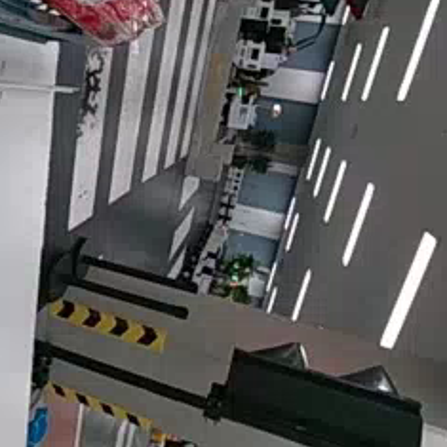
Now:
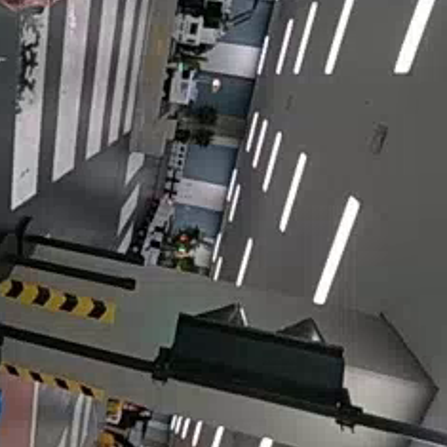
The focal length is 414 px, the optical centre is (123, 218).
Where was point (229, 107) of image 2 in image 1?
[289, 133]
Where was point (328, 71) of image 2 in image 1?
[400, 98]
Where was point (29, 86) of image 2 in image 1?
[91, 110]
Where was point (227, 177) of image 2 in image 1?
[285, 205]
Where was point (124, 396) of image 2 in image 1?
[170, 429]
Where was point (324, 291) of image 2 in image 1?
[393, 334]
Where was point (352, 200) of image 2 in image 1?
[428, 237]
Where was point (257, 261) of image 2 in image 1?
[316, 295]
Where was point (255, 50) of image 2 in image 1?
[319, 75]
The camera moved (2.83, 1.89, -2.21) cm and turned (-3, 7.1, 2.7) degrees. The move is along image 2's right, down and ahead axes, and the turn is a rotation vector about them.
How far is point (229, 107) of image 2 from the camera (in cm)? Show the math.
Same point in image 1: (289, 133)
Lens distortion: small
Corrected for the turn = (289, 133) rotated by (3, -7.1, -2.7) degrees = (229, 108)
Disparity in y = 108 - 107 = 1 px, too small to triangulate
Depth ~ 1454.5 cm
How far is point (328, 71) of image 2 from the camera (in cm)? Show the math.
Same point in image 1: (400, 98)
Lens distortion: small
Corrected for the turn = (400, 98) rotated by (3, -7.1, -2.7) degrees = (329, 72)
Disparity in x = 329 - 328 = 1 px, too small to triangulate
Depth ~ 583.0 cm
